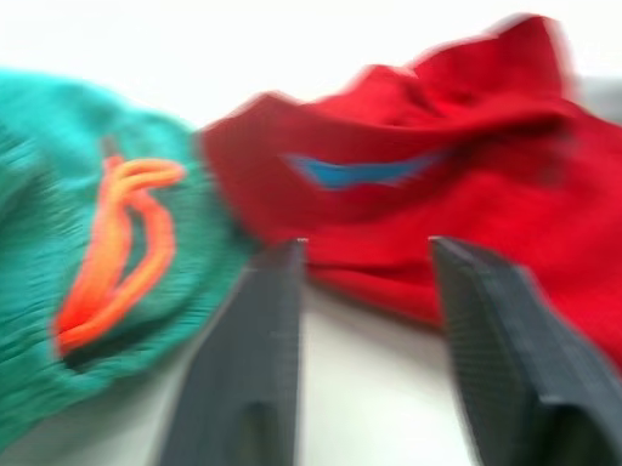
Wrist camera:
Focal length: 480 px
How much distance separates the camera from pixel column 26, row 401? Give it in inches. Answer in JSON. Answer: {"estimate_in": 4.5}
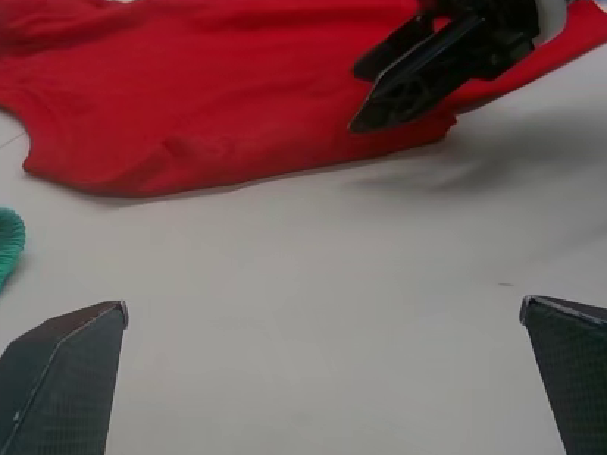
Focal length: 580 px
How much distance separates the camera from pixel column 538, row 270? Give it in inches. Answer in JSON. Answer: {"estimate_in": 10.0}
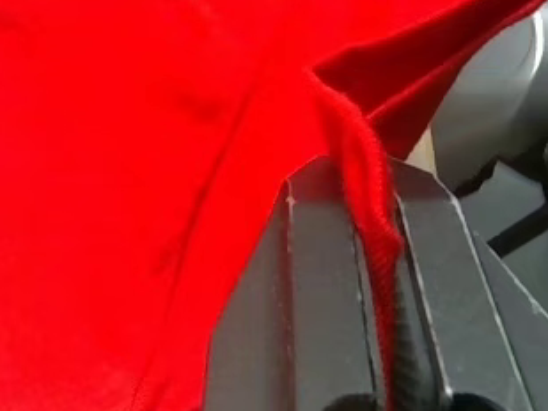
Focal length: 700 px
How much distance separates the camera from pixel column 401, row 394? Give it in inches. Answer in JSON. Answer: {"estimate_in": 2.6}
